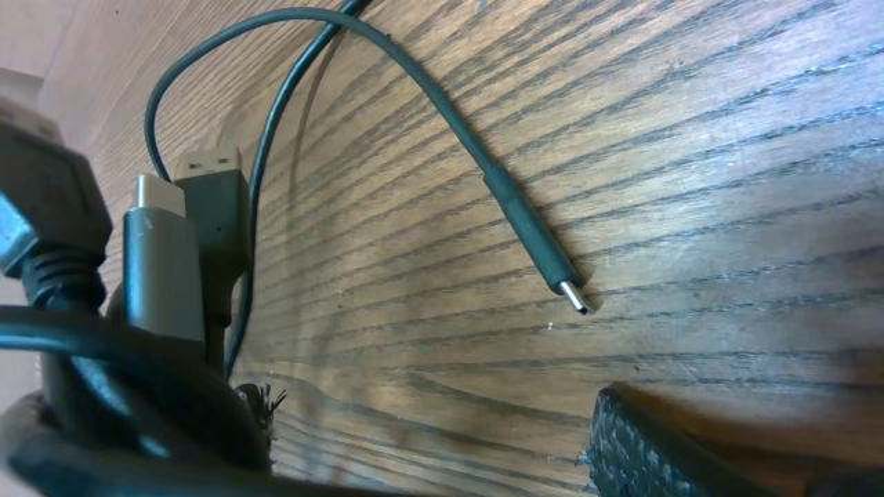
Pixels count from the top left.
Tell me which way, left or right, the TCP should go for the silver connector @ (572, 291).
right
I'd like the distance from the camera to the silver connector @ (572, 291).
0.102 m
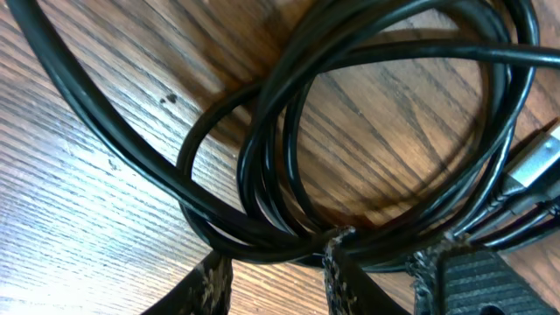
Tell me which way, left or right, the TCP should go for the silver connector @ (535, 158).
right
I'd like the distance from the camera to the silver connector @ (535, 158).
0.110 m
